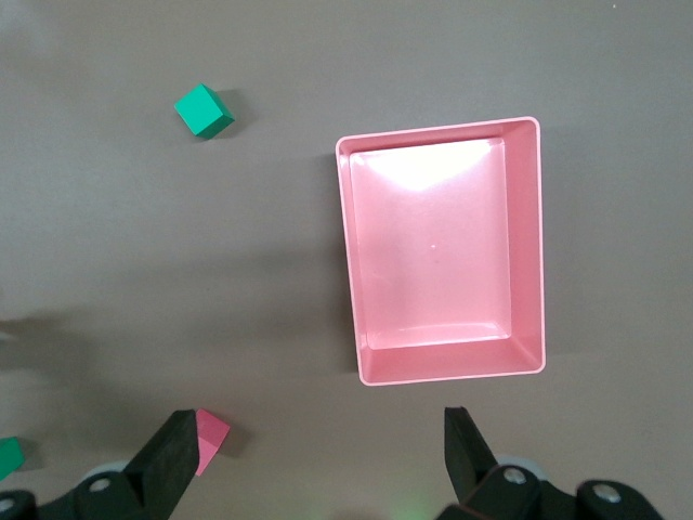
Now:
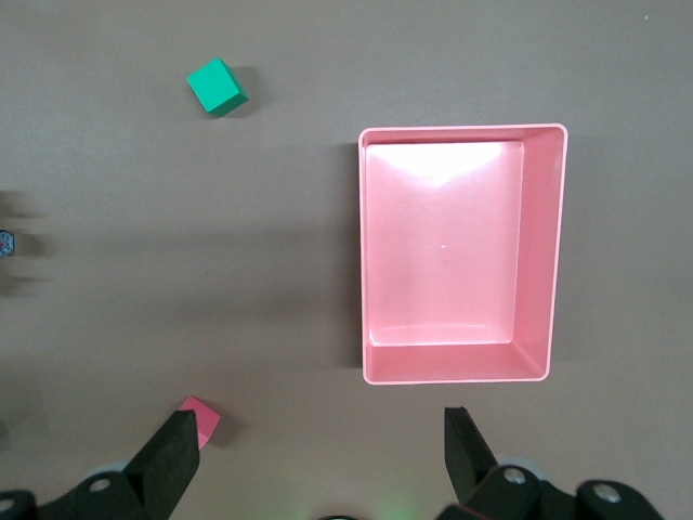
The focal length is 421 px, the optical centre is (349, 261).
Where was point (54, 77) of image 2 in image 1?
[57, 116]
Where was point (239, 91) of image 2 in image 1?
[223, 113]
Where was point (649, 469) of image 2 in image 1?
[668, 461]
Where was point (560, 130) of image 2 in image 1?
[532, 123]
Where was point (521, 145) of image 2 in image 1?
[501, 141]
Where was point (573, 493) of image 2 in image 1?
on the gripper
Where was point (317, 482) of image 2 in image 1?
[329, 488]
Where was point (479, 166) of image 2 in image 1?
[461, 165]
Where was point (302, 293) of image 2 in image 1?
[299, 301]
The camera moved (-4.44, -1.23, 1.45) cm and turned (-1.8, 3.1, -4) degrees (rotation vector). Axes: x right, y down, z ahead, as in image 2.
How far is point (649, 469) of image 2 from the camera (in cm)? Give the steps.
Same point in image 1: (668, 461)
Lens distortion: small
Without the rotation = (668, 461) rotated by (1.8, -3.1, 4) degrees = (616, 458)
Shift in x = 616 - 649 = -33 px
Pixels from centre = 616 - 349 = 267 px
Depth = (focal length · move right - pixels from centre · move ahead) / shift = (421 · (-4.44) - 267 · 1.45) / (-33) = (-1869.24 - 387.15) / (-33) = -2256.39 / (-33) = 68.4 cm
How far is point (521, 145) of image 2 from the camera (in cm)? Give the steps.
Same point in image 1: (501, 141)
Lens distortion: small
Without the rotation = (501, 141) rotated by (1.8, -3.1, 4) degrees = (485, 139)
Shift in x = 485 - 521 = -36 px
Pixels from centre = 485 - 349 = 136 px
Depth = (focal length · move right - pixels from centre · move ahead) / shift = (421 · (-4.44) - 136 · 1.45) / (-36) = (-1869.24 - 197.2) / (-36) = -2066.44 / (-36) = 57.4 cm
